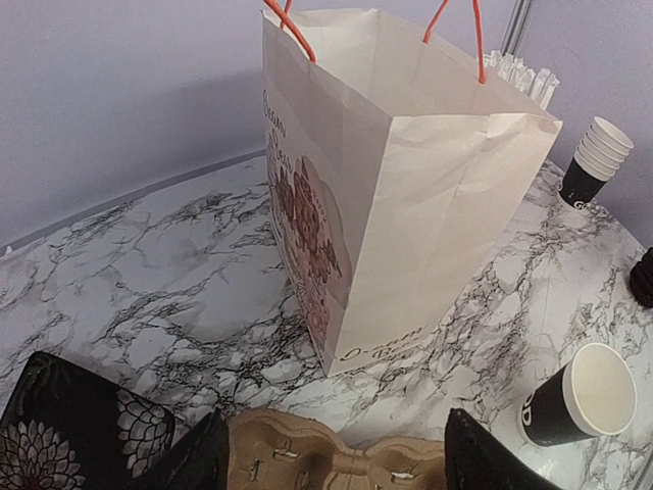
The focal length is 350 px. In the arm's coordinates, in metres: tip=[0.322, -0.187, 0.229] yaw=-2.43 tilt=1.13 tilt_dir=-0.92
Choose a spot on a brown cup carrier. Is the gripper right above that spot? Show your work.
Brown cup carrier: pixel (284, 451)
Spot straight below the gripper: (307, 473)
Offset right in the image ~ -0.021 m
Offset up in the image ~ 0.018 m
Image right, in the arm's axes = (cos(yaw), sin(yaw)) = (cos(-2.43), sin(-2.43)) = (-0.757, -0.653)
Image up, in the arm's axes = (-sin(yaw), cos(yaw)) = (0.653, -0.757)
Move = offset right * image right + offset up * image up = -0.021 * (-0.757, -0.653) + 0.018 * (0.653, -0.757) = (0.028, 0.000) m
New position = tip + move = (0.322, -0.187) + (0.028, 0.000) = (0.350, -0.187) m
Distance to move = sqrt(0.028**2 + 0.000**2) = 0.028 m
Lined up (within 0.02 m)? 0.028 >= 0.02, so no
